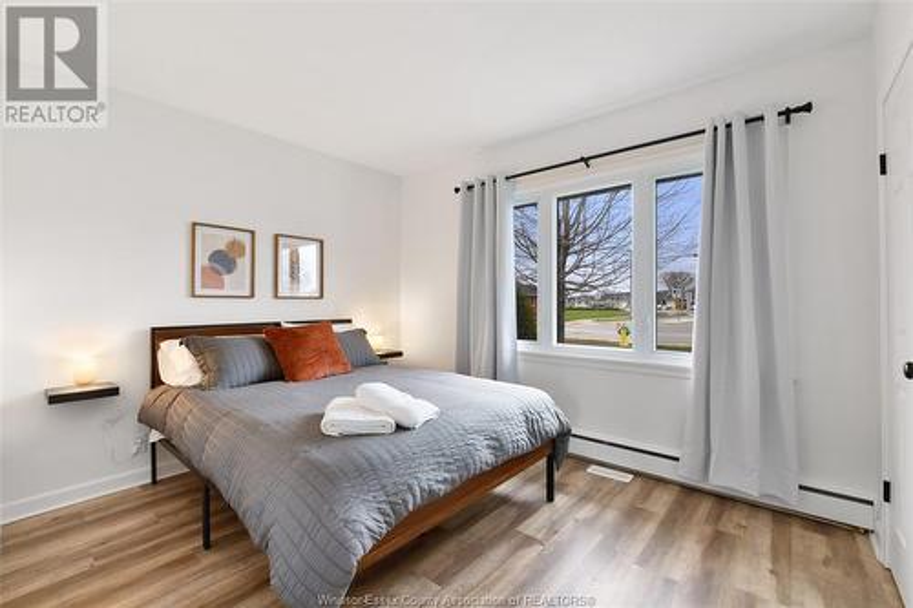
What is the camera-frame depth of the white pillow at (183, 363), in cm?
256.6
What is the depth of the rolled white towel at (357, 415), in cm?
171.0
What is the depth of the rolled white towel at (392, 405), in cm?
183.6
